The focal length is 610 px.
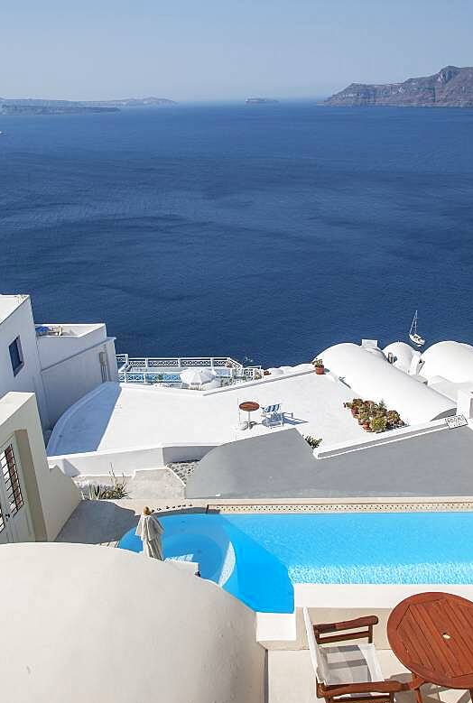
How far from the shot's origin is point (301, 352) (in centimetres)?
4906

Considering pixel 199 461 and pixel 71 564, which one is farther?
pixel 199 461

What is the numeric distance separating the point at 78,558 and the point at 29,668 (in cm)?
130

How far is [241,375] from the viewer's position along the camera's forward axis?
3230 cm

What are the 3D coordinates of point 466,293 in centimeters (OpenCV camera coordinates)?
(2248, -565, 5862)

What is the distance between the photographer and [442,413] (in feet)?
63.1

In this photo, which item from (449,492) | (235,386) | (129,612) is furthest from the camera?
(235,386)

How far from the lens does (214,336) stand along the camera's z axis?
174 ft

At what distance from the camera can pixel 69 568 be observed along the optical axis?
6.10 metres

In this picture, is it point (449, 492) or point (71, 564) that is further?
point (449, 492)

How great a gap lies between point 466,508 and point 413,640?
7.43m

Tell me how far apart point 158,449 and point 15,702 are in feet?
53.7

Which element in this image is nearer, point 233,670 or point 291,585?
point 233,670

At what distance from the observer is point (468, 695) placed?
681 centimetres

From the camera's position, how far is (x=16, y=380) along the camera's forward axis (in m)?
25.7

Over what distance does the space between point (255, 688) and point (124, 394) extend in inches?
849

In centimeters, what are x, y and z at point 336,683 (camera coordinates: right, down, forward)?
(100, 333, 625)

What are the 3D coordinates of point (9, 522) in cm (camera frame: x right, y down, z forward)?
(-391, 293, 1083)

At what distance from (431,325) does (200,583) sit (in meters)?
49.1

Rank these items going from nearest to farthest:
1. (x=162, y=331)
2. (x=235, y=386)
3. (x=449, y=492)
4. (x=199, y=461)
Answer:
(x=449, y=492)
(x=199, y=461)
(x=235, y=386)
(x=162, y=331)

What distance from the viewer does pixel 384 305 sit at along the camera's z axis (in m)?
57.6

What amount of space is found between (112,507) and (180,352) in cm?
3654

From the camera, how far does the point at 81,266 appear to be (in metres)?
70.5
